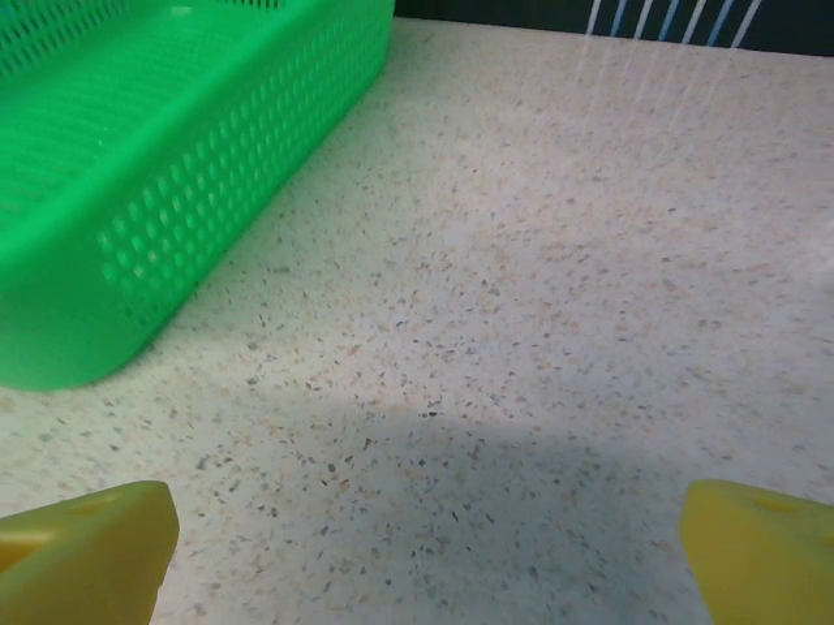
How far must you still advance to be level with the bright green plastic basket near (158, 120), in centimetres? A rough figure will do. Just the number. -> 9
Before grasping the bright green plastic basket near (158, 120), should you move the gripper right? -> No.
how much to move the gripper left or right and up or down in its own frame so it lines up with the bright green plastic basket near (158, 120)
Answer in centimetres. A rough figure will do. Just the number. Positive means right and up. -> [-8, 6]
